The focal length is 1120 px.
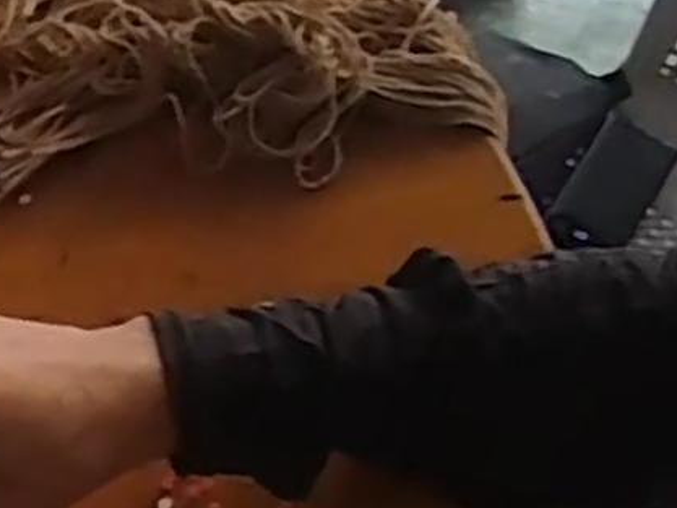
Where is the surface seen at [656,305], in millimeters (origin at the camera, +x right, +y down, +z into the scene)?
(109, 18, 389)

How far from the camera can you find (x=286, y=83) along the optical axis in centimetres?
50.6

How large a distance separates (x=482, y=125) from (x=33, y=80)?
0.706 feet

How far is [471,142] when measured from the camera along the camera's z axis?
52.9cm

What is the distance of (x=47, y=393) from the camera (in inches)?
12.97

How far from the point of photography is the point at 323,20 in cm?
52.6

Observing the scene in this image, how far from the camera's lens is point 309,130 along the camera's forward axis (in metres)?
0.511

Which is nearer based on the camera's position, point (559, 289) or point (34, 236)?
point (559, 289)

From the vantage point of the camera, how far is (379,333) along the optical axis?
1.260 ft

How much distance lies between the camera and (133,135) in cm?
51.1

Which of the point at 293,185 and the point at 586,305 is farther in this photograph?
the point at 293,185

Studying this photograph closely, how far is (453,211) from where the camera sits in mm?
512

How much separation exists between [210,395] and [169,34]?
0.698ft

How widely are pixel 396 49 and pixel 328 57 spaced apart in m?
0.042

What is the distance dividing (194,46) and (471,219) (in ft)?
0.487

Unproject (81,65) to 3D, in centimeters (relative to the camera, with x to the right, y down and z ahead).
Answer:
(-12.3, -9.0, 53.2)

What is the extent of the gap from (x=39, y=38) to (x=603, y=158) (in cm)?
60.4

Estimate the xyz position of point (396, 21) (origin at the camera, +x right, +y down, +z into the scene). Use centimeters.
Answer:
(2.8, -11.3, 55.3)

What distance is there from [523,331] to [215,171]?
0.182 meters

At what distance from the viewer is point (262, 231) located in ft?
1.629
